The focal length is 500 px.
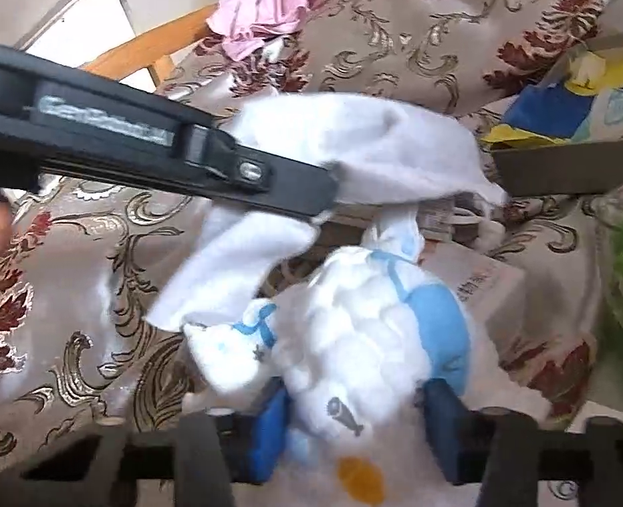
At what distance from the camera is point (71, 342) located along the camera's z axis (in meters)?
0.295

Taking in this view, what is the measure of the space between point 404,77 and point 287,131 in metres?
0.363

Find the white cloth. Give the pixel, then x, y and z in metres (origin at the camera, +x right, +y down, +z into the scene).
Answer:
(384, 148), at (0.028, -0.040, 0.186)

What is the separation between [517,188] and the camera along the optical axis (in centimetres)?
30.3

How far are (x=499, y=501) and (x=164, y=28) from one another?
87.4cm

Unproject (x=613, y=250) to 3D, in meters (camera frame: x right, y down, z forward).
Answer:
(0.120, -0.002, 0.172)

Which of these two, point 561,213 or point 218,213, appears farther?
point 561,213

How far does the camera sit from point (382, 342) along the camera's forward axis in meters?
0.132

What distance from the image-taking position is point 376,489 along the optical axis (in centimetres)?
12.0

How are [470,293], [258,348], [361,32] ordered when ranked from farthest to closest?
1. [361,32]
2. [470,293]
3. [258,348]

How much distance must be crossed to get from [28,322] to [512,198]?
1.112 ft

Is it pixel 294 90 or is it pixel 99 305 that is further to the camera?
pixel 294 90

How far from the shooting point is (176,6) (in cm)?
133.9

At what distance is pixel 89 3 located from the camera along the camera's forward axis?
1.490 metres

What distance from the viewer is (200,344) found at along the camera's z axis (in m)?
0.164

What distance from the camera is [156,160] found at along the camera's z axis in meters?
0.113

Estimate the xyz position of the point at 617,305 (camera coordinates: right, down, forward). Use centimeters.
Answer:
(12.5, 2.1, 17.5)

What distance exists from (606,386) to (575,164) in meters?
0.148
